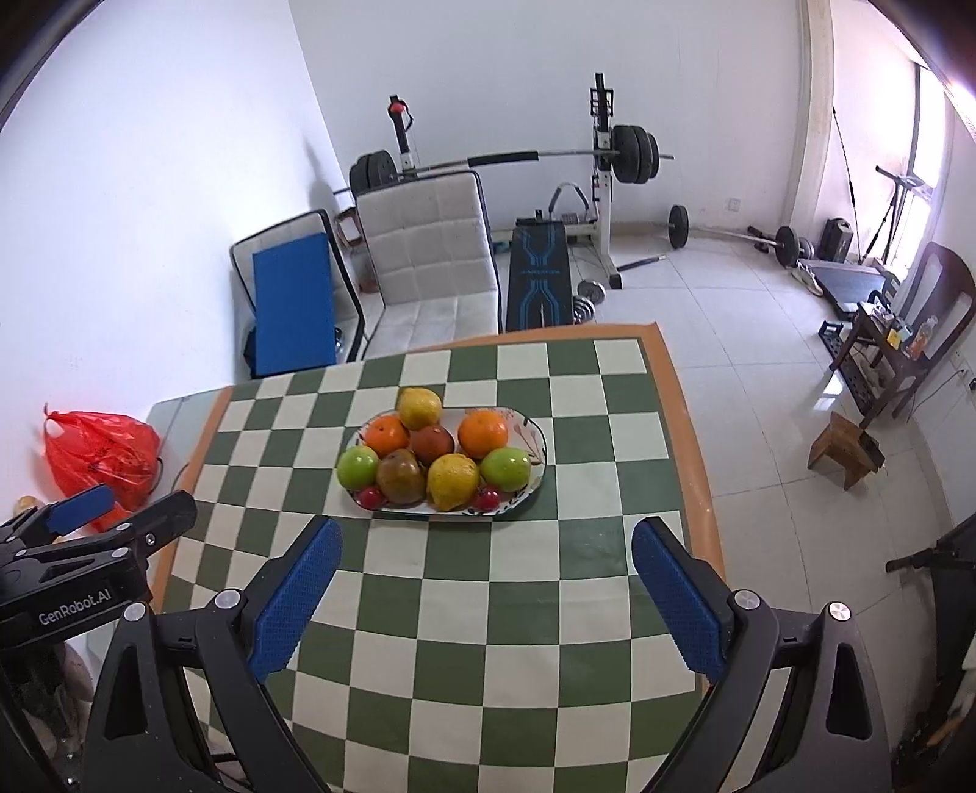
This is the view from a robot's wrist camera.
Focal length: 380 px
Q: What's the minimum gripper opening that fits around the brown pear?
A) 6cm B) 12cm C) 8cm D) 4cm
A: A
Q: Camera distance of the brown pear?
A) 189cm B) 43cm C) 90cm D) 20cm
A: B
Q: The brown pear at (400, 477) is how far from the oval patterned plate at (537, 443)?
A) 18cm B) 6cm C) 11cm D) 29cm
A: A
